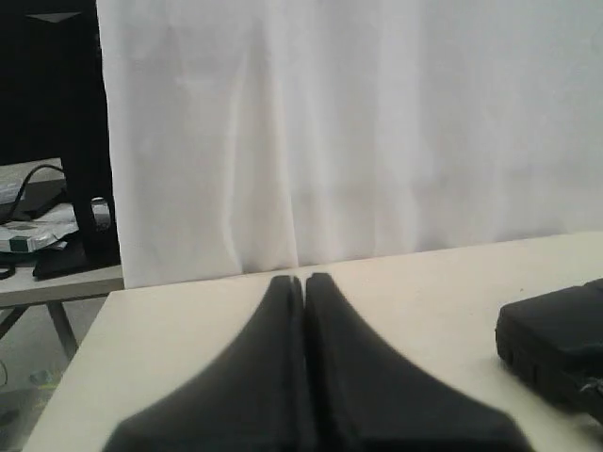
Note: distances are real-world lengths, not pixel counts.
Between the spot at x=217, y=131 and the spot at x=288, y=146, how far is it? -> 4.1 in
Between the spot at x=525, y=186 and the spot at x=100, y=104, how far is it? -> 27.2 in
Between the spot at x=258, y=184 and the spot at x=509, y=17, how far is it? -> 16.6 in
